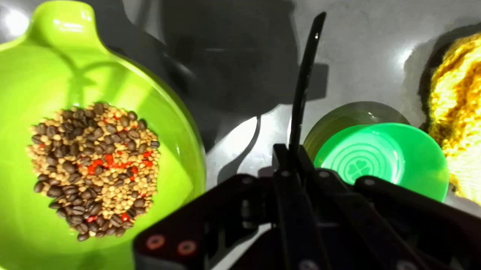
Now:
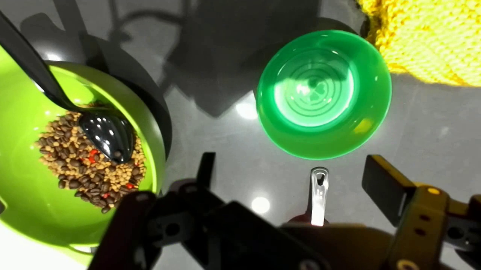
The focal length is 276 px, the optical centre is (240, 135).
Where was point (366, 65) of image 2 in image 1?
[424, 166]
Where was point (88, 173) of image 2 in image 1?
[78, 184]
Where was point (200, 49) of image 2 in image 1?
[268, 94]
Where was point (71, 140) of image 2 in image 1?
[77, 139]
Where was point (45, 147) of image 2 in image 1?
[40, 136]
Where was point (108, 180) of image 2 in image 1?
[100, 201]
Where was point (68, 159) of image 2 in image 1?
[62, 160]
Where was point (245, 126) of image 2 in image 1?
hidden
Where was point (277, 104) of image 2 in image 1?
hidden
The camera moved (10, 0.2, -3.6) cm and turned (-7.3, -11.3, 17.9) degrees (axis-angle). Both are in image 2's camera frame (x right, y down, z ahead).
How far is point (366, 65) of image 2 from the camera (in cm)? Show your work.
Match in image 1: (424, 166)
Lens distortion: small
With the camera's turn undone = (424, 166) rotated by (7.3, 11.3, -17.9) degrees = (512, 55)
Parallax in x = 512 − 366 = 146 px
Pixels from centre = 512 − 240 = 272 px
Depth = (focal length × move right − pixels from centre × move ahead) ÷ parallax = (276 × 10 − 272 × (-3.6)) ÷ 146 = (2760 − (-979.2)) ÷ 146 = 3739.2 ÷ 146 = 25.6 cm
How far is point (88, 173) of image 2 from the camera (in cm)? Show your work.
Match in image 1: (78, 184)
Lens distortion: small
With the camera's turn undone = (78, 184) rotated by (7.3, 11.3, -17.9) degrees = (161, 181)
Parallax in x = 161 − 88 = 73 px
Pixels from centre = 161 − 240 = -79 px
Depth = (focal length × move right − pixels from centre × move ahead) ÷ parallax = (276 × 10 − (-79) × (-3.6)) ÷ 73 = (2760 − 284.4) ÷ 73 = 2475.6 ÷ 73 = 33.9 cm
